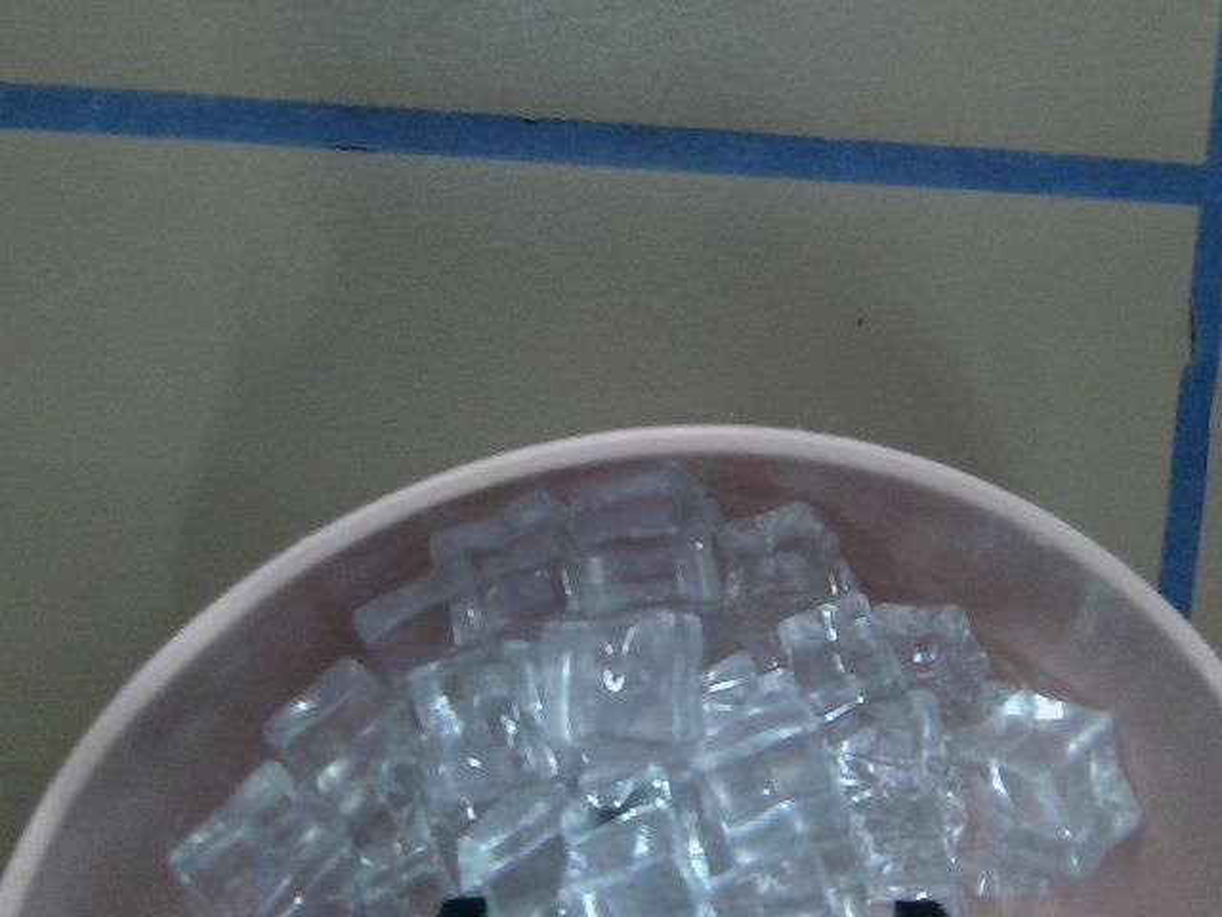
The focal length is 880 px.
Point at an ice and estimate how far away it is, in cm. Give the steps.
Pixel: (621, 677)
Endpoints: (543, 679), (698, 676)
Size in pixels = sqrt((698 - 543)^2 + (679 - 676)^2) = 155 px
Physical size ≈ 2.8 cm
Depth = focal length * physical size / size in pixels = 880 * 2.8 / 155 = 15.9 cm
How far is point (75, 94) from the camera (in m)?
0.20
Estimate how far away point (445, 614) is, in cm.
16.3
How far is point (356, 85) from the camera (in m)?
0.20
